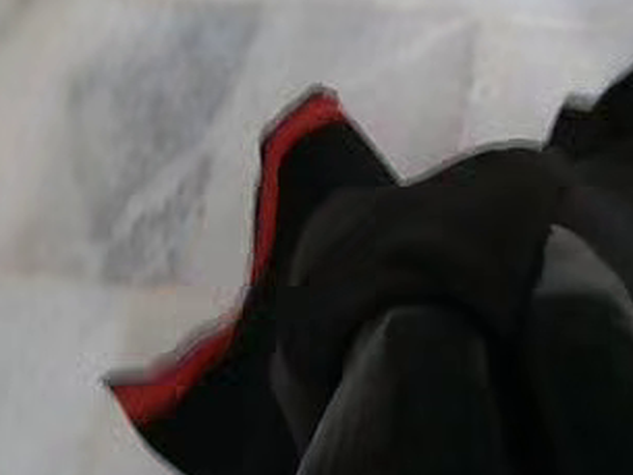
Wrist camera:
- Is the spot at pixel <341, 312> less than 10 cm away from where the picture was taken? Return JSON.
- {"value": true}
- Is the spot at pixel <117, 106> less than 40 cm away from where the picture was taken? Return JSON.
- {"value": false}
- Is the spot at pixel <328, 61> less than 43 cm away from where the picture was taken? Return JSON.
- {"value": false}
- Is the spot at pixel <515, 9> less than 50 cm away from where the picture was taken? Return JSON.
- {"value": false}
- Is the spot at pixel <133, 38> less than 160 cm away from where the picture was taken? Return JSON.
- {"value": true}
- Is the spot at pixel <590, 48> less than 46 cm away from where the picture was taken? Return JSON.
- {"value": false}
